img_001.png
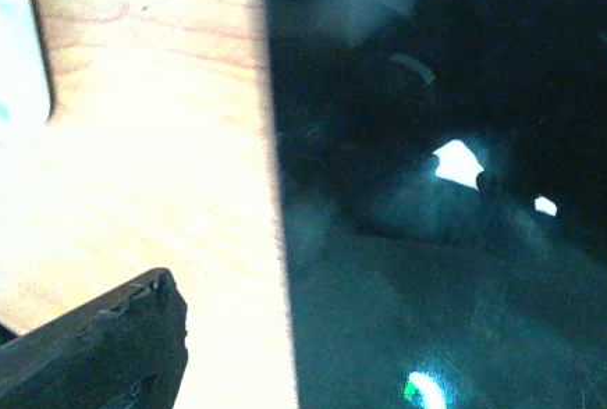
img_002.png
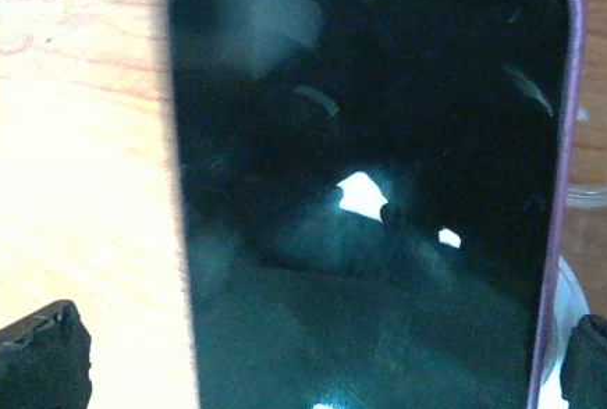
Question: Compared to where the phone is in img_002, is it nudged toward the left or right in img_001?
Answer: right

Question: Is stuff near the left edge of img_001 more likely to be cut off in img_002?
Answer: yes

